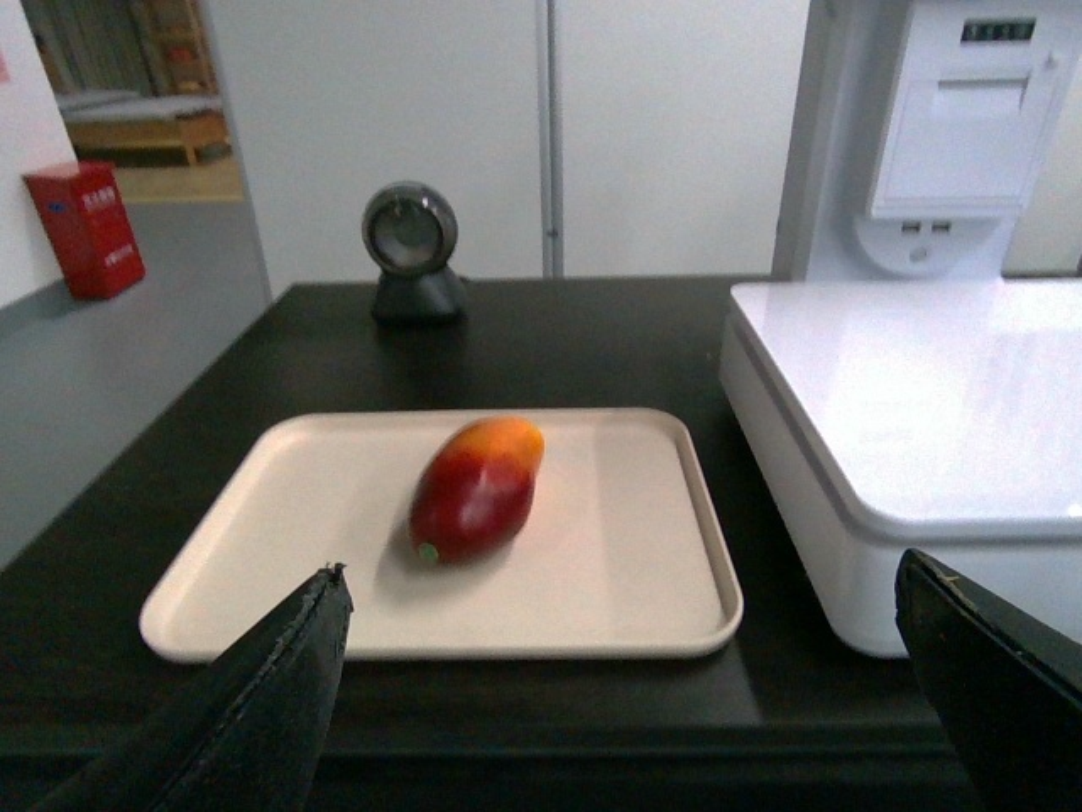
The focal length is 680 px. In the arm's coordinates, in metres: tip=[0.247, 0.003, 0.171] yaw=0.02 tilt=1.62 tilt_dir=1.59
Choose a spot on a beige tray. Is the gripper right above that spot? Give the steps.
Beige tray: pixel (617, 567)
Where the gripper would land: below the image
Error right in the image ≈ 0.025 m
Error up in the image ≈ 0.219 m
Image right, in the arm's axes = (cos(yaw), sin(yaw)) = (cos(0.02), sin(0.02)) = (1.000, 0.020)
Image up, in the arm's axes = (-sin(yaw), cos(yaw)) = (-0.020, 1.000)
Move = error right × image right + error up × image up = 0.025 × (1.000, 0.020) + 0.219 × (-0.020, 1.000) = (0.021, 0.220) m
Goal = tip + move = (0.247, 0.003) + (0.021, 0.220) = (0.268, 0.223) m
Length of the move = √(0.021² + 0.220²) = 0.221 m
Lined up (within 0.02 m)? 0.221 ≥ 0.02, so no
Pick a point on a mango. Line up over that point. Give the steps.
Mango: pixel (470, 506)
Where the gripper would land: below the image
Error right in the image ≈ -0.054 m
Error up in the image ≈ 0.216 m
Image right, in the arm's axes = (cos(yaw), sin(yaw)) = (cos(0.02), sin(0.02)) = (1.000, 0.020)
Image up, in the arm's axes = (-sin(yaw), cos(yaw)) = (-0.020, 1.000)
Move = error right × image right + error up × image up = -0.054 × (1.000, 0.020) + 0.216 × (-0.020, 1.000) = (-0.058, 0.215) m
Goal = tip + move = (0.247, 0.003) + (-0.058, 0.215) = (0.189, 0.218) m
Length of the move = √((-0.058)² + 0.215²) = 0.223 m
Lined up before the move (within 0.02 m)? 0.223 ≥ 0.02, so no
